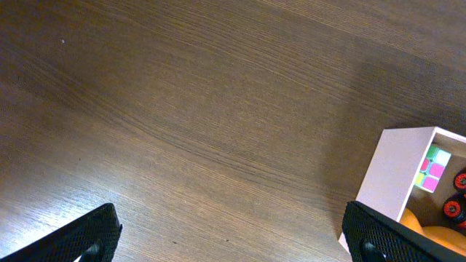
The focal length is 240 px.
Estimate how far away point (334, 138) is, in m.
0.366
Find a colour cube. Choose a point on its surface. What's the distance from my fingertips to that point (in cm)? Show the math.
Where the fingertips would meet: at (231, 215), depth ≈ 9.5 cm
Colour cube: at (437, 157), depth ≈ 30.0 cm
Ahead = object depth - fingertip depth = 30.0 - 9.5 = 20.5 cm
Right of the fingertips ≈ 26.3 cm
Down from the fingertips ≈ -0.1 cm
Total distance = √(ahead² + right² + down²) = √(20.5² + 26.3² + (-0.1)²) = 33.3 cm
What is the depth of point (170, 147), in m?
0.382
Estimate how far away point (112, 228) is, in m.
0.090
